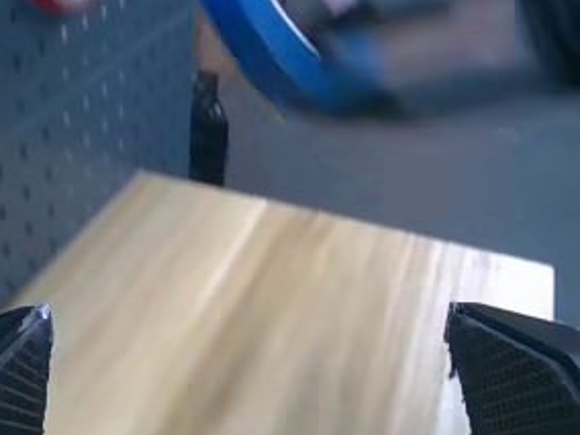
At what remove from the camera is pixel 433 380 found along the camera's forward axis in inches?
16.31

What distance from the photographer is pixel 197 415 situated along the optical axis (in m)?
0.368

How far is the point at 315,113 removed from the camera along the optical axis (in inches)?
9.17

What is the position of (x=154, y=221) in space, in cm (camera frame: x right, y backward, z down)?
(-8.5, -50.0, 0.3)

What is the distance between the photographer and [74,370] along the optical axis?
379 millimetres

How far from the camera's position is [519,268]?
20.50 inches

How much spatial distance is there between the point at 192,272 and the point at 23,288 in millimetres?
98

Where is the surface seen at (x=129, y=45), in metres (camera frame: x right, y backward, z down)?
(-0.096, -0.480, -0.103)

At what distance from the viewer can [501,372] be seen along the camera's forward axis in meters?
0.094

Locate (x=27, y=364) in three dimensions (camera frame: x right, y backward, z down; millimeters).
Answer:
(-30, -88, 17)

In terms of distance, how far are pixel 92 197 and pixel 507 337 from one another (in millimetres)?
410

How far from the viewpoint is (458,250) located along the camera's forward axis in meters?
0.527

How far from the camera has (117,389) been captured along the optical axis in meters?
0.375

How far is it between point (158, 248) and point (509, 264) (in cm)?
21.9

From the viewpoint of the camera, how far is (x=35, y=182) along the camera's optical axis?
1.328 ft

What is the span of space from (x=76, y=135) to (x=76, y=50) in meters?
0.048

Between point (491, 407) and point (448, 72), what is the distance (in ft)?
0.506

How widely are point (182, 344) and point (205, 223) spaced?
11.8 centimetres
